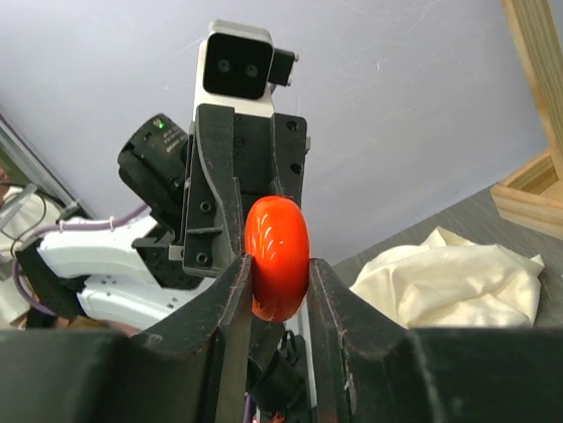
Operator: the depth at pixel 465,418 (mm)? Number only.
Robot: 29
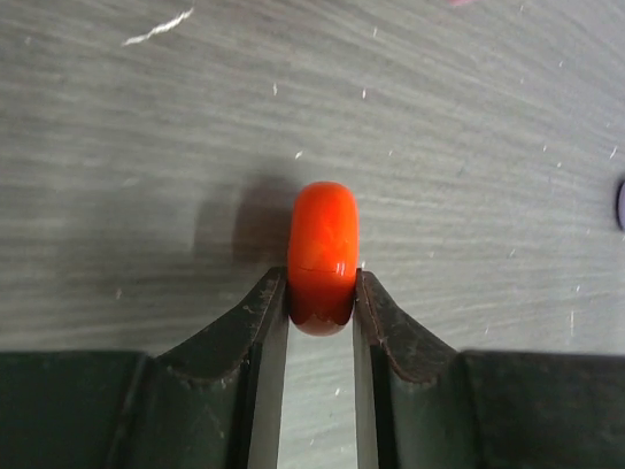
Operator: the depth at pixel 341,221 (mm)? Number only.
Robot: 129
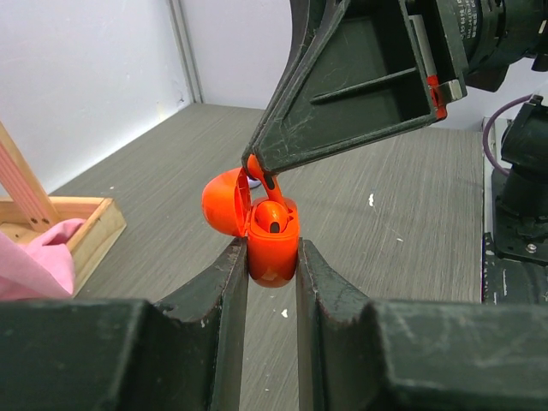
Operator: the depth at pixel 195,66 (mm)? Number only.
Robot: 913
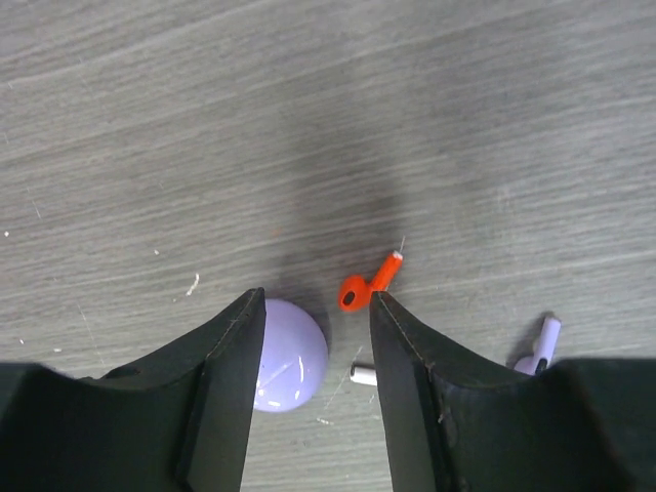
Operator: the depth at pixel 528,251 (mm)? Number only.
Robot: 160
